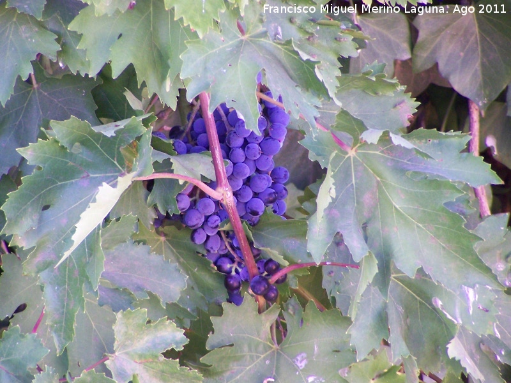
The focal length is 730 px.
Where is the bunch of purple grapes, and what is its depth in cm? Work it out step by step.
Position in the image: (245, 189)
Endpoints: (236, 113), (236, 302)
Apparent size = 302 - 113 = 189 px
Real size ~ 17.6 cm
Depth = focal length * real size / apparent size = 730 * 17.6 / 189 = 68.0 cm
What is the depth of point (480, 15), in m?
0.863
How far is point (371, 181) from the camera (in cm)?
63.8
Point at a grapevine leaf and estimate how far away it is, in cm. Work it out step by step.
Position in the image: (395, 214)
Endpoints: (326, 175), (495, 282)
Apparent size = sqrt((495 - 326)**2 + (282 - 175)**2) = 200 px
Real size ~ 17.0 cm
Depth = focal length * real size / apparent size = 730 * 17.0 / 200 = 62.0 cm
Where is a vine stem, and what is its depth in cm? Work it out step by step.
Position in the image: (225, 187)
Endpoints: (200, 94), (260, 308)
Apparent size = sqrt((260 - 200)**2 + (308 - 94)**2) = 222 px
Real size ~ 19.4 cm
Depth = focal length * real size / apparent size = 730 * 19.4 / 222 = 63.8 cm
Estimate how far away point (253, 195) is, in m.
0.687
